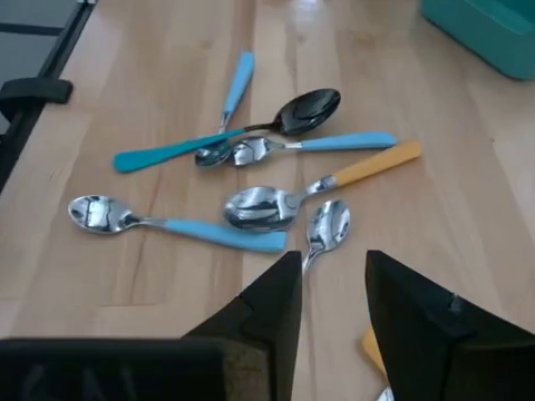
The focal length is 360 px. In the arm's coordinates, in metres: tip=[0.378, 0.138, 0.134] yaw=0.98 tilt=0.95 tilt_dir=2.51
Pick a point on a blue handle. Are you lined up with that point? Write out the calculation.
Blue handle: pixel (268, 243)
Spot straight below the gripper: (305, 357)
Error right in the image ≈ -0.027 m
Error up in the image ≈ 0.074 m
Image right, in the arm's axes = (cos(yaw), sin(yaw)) = (cos(0.98), sin(0.98)) = (0.557, 0.830)
Image up, in the arm's axes = (-sin(yaw), cos(yaw)) = (-0.830, 0.557)
Move = error right × image right + error up × image up = -0.027 × (0.557, 0.830) + 0.074 × (-0.830, 0.557) = (-0.076, 0.019) m
Goal = tip + move = (0.378, 0.138) + (-0.076, 0.019) = (0.302, 0.157) m
Distance to move = √((-0.076)² + 0.019²) = 0.078 m
Lined up (within 0.02 m)? 0.078 ≥ 0.02, so no
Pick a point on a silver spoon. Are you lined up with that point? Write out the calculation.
Silver spoon: pixel (99, 213)
Spot straight below the gripper: (305, 357)
Error right in the image ≈ -0.145 m
Error up in the image ≈ 0.089 m
Image right, in the arm's axes = (cos(yaw), sin(yaw)) = (cos(0.98), sin(0.98)) = (0.557, 0.830)
Image up, in the arm's axes = (-sin(yaw), cos(yaw)) = (-0.830, 0.557)
Move = error right × image right + error up × image up = -0.145 × (0.557, 0.830) + 0.089 × (-0.830, 0.557) = (-0.155, -0.071) m
Goal = tip + move = (0.378, 0.138) + (-0.155, -0.071) = (0.223, 0.067) m
Distance to move = √((-0.155)² + (-0.071)²) = 0.170 m
Lined up (within 0.02 m)? 0.170 ≥ 0.02, so no
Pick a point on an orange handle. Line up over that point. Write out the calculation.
Orange handle: pixel (406, 150)
Spot straight below the gripper: (305, 357)
Error right in the image ≈ 0.092 m
Error up in the image ≈ 0.173 m
Image right, in the arm's axes = (cos(yaw), sin(yaw)) = (cos(0.98), sin(0.98)) = (0.557, 0.830)
Image up, in the arm's axes = (-sin(yaw), cos(yaw)) = (-0.830, 0.557)
Move = error right × image right + error up × image up = 0.092 × (0.557, 0.830) + 0.173 × (-0.830, 0.557) = (-0.092, 0.173) m
Goal = tip + move = (0.378, 0.138) + (-0.092, 0.173) = (0.286, 0.311) m
Distance to move = √((-0.092)² + 0.173²) = 0.196 m
Lined up to begin with (within 0.02 m)? 0.196 ≥ 0.02, so no
